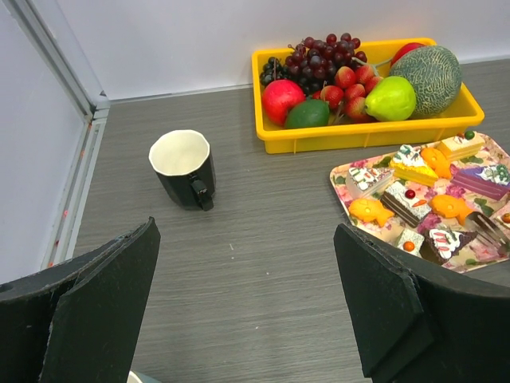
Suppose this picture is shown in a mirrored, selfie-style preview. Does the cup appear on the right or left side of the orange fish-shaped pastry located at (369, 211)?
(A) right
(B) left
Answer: A
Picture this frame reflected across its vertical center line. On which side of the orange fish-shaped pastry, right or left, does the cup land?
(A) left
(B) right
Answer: B
